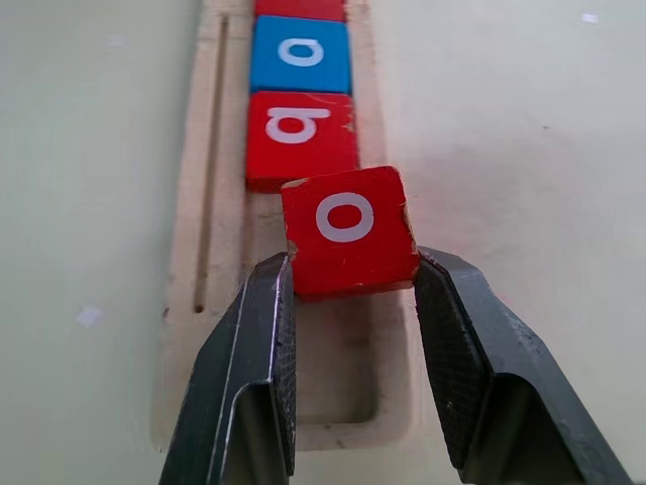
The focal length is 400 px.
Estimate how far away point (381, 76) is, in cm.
14.9
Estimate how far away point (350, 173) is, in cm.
10.3
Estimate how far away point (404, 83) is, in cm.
14.8
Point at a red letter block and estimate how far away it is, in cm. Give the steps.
Pixel: (301, 135)
Edge pixels: (247, 141), (355, 141)
Apparent size = 355 − 247 = 108 px
True size ≈ 3.3 cm
Distance from the camera = focal length × true size ÷ apparent size = 400 × 3.3 ÷ 108 = 12.2 cm
